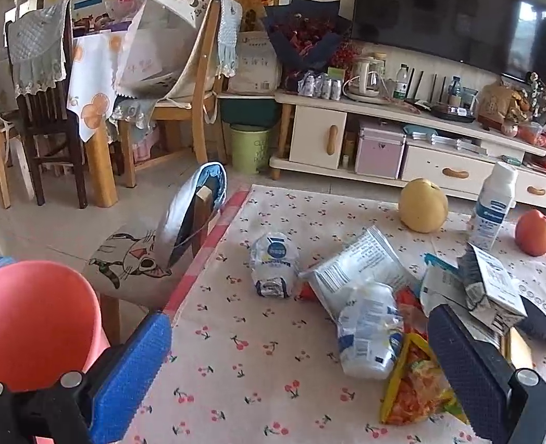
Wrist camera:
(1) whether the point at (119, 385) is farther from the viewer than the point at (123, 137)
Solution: Nope
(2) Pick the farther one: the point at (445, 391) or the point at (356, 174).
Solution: The point at (356, 174)
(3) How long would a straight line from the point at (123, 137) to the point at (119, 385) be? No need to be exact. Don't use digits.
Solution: One hundred fifty-seven centimetres
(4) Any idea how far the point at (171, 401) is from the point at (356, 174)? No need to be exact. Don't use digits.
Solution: One hundred forty-one centimetres
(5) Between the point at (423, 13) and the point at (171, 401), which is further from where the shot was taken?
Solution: The point at (423, 13)
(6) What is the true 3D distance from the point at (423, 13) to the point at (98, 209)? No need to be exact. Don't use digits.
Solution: One hundred eighty-eight centimetres
